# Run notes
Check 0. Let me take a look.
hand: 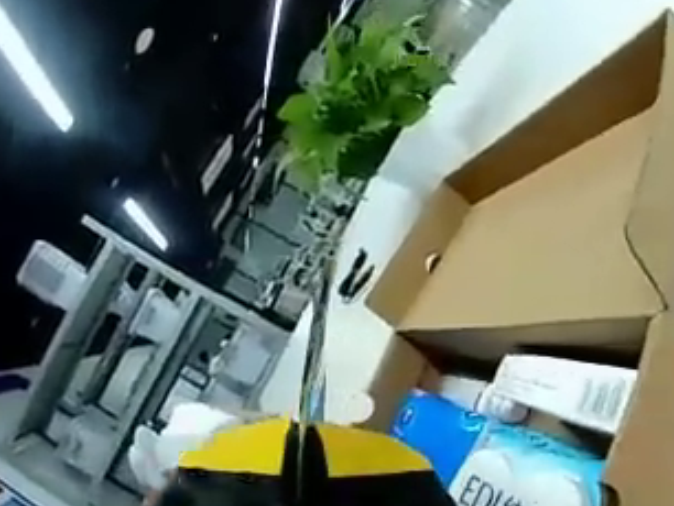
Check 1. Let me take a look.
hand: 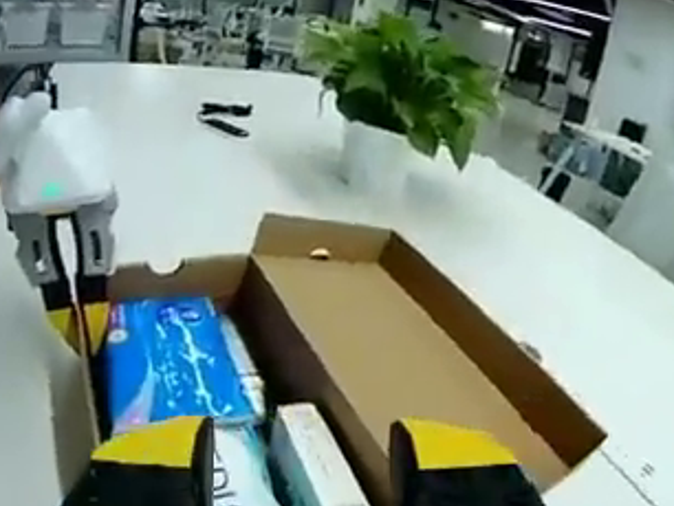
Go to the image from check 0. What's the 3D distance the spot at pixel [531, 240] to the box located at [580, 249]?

Just about 65 millimetres.

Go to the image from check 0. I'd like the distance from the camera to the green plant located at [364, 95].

Roughly 742 millimetres.

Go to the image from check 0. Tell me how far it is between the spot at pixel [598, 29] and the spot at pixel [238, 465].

Estimated: 593 millimetres.

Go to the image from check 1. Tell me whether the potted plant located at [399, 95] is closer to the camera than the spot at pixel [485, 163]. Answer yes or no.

yes

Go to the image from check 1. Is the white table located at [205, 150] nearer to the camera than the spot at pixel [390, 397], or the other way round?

The spot at pixel [390, 397] is nearer the lens.

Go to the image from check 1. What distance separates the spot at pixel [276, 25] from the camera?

The camera is 4970 millimetres from the spot at pixel [276, 25].

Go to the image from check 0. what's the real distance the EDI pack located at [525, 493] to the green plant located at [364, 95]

It's about 673 millimetres.

